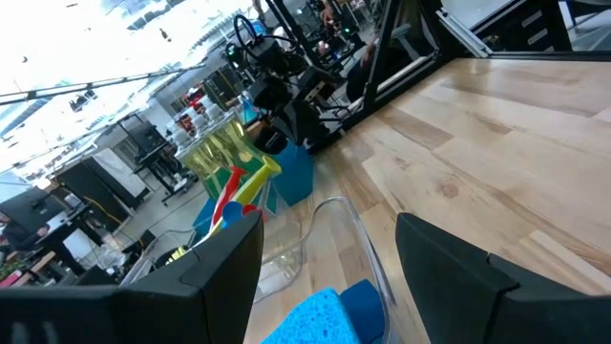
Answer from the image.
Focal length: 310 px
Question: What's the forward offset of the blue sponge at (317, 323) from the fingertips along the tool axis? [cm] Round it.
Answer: 10cm.

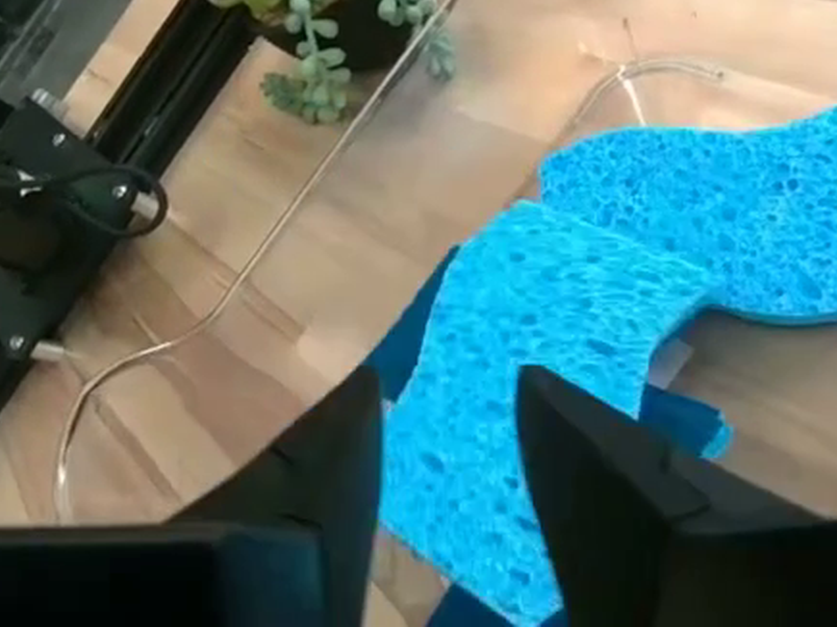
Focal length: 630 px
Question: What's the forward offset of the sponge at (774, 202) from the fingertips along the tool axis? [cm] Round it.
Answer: 9cm.

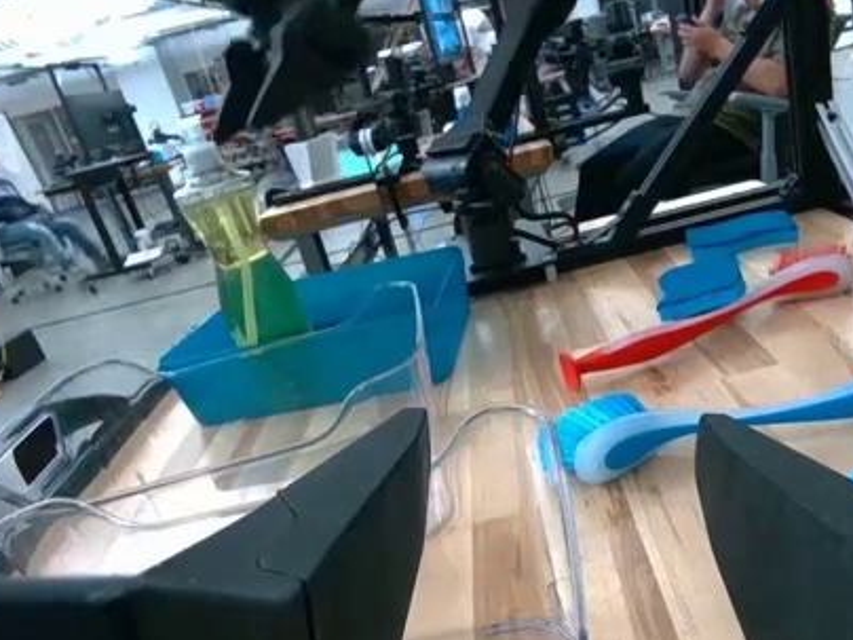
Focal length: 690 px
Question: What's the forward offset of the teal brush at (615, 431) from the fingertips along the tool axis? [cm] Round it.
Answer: 26cm.

